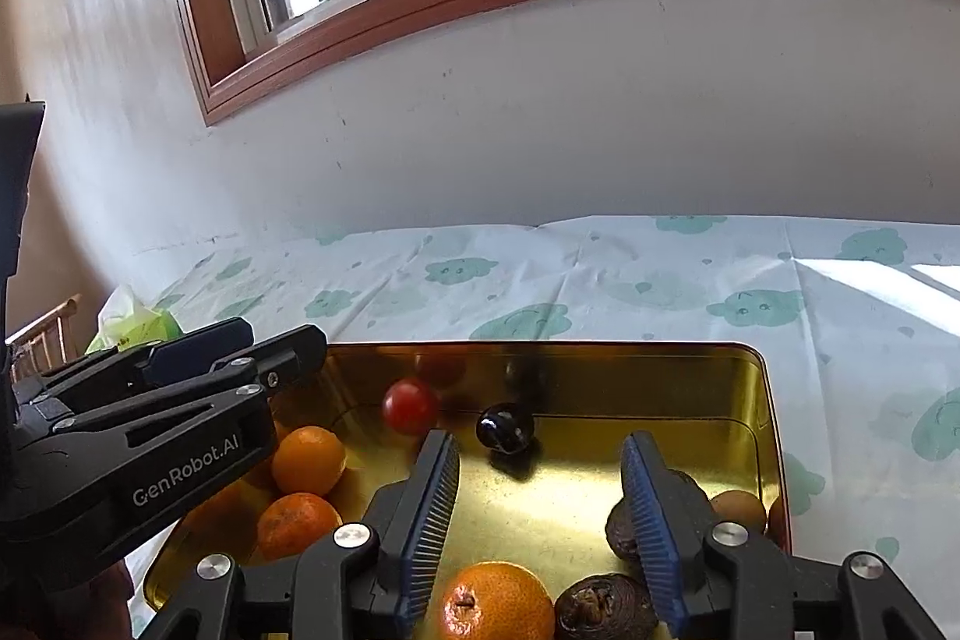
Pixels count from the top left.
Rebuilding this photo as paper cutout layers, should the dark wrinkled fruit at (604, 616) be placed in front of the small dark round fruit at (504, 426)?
Yes.
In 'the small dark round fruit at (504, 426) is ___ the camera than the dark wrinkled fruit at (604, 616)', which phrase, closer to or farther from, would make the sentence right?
Farther from.
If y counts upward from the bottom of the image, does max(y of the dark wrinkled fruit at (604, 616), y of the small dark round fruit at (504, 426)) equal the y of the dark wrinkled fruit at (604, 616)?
No.
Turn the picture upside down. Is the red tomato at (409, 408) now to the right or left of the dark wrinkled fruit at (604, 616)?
Right.
